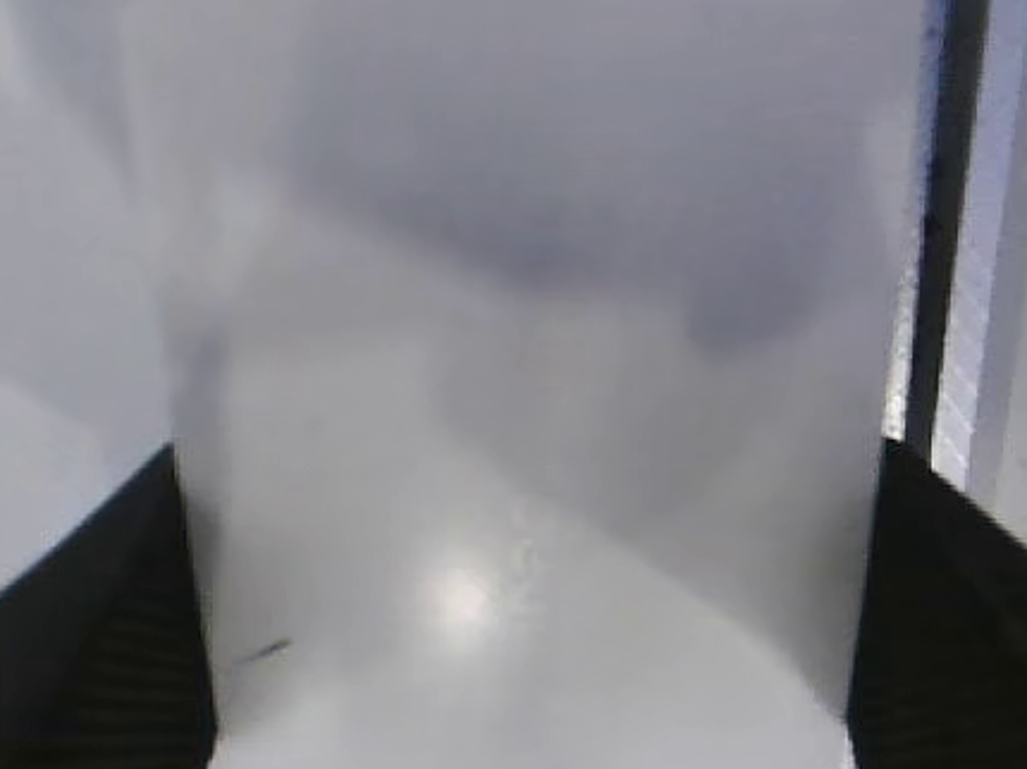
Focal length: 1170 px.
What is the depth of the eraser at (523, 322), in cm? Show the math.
Real size ~ 6.2 cm
Opposite edges: (163, 322), (896, 322)
Size in the image = 896 - 163 = 733 px
Distance = focal length * real size / size in the image = 1170 * 6.2 / 733 = 9.9 cm
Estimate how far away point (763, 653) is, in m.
0.108
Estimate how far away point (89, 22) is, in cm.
13.0
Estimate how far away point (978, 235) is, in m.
0.151
